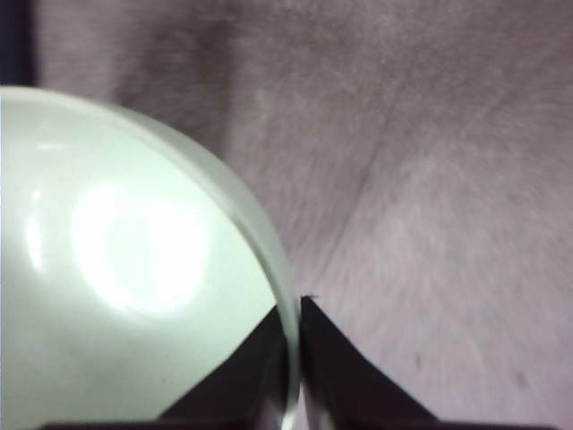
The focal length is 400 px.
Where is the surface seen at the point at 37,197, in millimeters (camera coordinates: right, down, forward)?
(-87, -6, 138)

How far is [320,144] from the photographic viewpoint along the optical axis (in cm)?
18.8

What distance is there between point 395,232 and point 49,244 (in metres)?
0.146

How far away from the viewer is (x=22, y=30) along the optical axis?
182 mm

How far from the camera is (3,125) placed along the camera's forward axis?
0.377ft

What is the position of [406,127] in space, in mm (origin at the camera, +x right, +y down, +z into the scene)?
(50, -39, 182)

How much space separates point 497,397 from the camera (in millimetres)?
216

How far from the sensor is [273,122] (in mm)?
187

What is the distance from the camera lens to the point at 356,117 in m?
0.183

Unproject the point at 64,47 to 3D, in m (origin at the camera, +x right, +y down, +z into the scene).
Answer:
(-0.106, -0.076, 0.187)

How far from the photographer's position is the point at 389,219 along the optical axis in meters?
0.195

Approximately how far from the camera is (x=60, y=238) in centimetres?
14.7

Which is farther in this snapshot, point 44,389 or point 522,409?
point 522,409

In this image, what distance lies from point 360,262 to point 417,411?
0.134 m

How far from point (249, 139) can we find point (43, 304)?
0.350 feet

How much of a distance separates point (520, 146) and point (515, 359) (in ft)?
0.359

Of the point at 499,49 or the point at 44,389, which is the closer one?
the point at 44,389

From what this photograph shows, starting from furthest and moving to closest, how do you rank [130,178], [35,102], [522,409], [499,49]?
1. [522,409]
2. [499,49]
3. [130,178]
4. [35,102]

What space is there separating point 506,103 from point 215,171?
13.7cm

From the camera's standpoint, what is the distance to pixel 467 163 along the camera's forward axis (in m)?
0.184

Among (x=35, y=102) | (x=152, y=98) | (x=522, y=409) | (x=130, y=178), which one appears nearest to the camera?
(x=35, y=102)

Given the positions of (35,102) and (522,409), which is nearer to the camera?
(35,102)

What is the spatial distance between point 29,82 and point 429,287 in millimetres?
216
